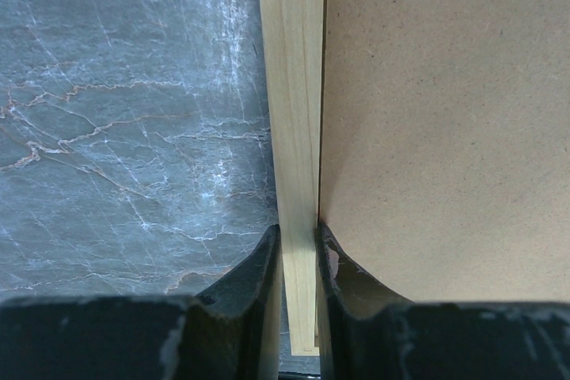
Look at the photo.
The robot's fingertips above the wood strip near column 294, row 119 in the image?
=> No.
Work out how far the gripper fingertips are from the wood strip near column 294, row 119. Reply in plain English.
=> 0.056 meters.
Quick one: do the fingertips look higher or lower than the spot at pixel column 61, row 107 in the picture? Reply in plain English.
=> The fingertips are lower in the picture.
